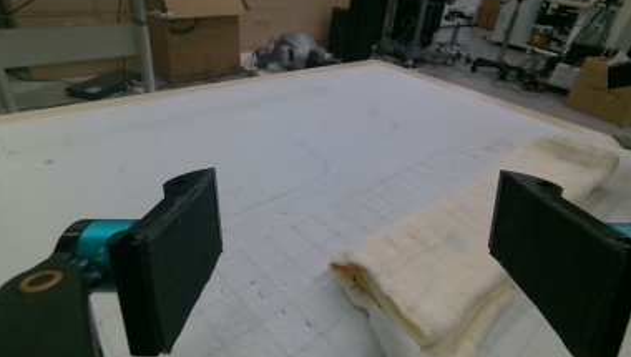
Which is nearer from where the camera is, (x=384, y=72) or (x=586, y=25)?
(x=384, y=72)

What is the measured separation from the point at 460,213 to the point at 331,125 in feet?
0.62

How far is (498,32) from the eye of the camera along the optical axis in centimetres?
360.8

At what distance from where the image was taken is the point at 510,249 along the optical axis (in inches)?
3.67

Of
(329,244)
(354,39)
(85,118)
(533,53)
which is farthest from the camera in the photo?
(533,53)

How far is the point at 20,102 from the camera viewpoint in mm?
1861

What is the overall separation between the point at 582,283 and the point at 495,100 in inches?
21.27

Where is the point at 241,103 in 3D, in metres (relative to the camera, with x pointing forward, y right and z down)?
(0.422, -0.086, -0.088)

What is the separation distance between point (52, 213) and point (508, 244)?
26.2 cm

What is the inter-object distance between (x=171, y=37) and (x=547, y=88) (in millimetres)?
3043

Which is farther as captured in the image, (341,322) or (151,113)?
(151,113)

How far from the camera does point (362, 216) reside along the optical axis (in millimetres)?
263

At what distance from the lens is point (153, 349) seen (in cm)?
6.9

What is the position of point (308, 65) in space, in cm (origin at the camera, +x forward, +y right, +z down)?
(253.3, -5.2, -79.8)

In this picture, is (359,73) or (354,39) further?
(354,39)

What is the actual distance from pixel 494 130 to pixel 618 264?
1.347 ft

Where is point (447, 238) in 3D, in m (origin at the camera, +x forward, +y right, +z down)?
(0.227, 0.083, 0.038)

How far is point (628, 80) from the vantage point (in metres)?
0.35

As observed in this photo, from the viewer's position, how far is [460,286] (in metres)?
0.19

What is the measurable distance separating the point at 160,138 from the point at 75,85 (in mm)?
2131

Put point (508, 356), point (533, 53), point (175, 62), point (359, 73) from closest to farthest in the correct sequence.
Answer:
1. point (508, 356)
2. point (359, 73)
3. point (175, 62)
4. point (533, 53)

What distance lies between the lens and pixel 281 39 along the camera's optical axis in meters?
2.62

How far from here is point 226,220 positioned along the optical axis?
0.24 metres
